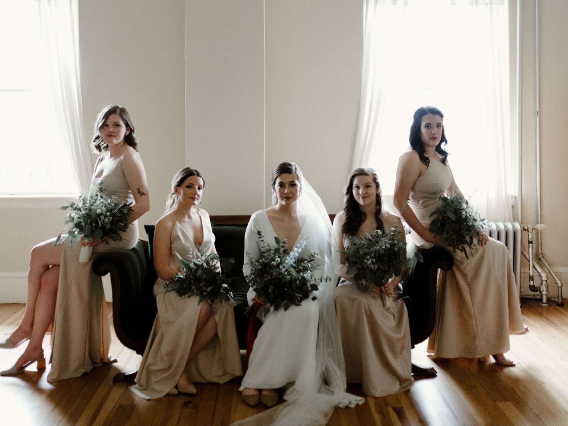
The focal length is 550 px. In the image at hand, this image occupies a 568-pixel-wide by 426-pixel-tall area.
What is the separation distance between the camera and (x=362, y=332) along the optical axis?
3335 millimetres

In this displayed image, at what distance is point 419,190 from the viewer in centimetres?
386

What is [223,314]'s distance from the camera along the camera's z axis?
339cm

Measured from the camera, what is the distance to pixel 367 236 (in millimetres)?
3461

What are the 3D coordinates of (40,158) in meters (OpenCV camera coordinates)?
(-2.40, -0.54, 5.32)

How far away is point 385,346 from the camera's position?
132 inches

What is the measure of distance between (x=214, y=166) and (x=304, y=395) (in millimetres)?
2227

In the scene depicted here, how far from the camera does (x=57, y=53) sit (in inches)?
199

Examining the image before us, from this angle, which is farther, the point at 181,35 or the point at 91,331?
the point at 181,35

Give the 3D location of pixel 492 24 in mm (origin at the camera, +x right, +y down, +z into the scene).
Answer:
(1937, -1745, 5100)

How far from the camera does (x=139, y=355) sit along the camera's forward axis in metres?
3.64

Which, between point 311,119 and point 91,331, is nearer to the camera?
point 91,331

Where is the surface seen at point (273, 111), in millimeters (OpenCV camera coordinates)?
(-100, -960, 5136)

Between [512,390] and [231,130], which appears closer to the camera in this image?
[512,390]

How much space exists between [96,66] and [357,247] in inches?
124

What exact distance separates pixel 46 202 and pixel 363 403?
364cm

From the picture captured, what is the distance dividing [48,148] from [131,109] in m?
0.96

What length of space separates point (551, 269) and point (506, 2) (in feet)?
8.44

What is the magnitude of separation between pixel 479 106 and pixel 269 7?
7.16 feet

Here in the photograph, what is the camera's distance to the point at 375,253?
11.0 ft

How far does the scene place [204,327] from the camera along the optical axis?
338 cm
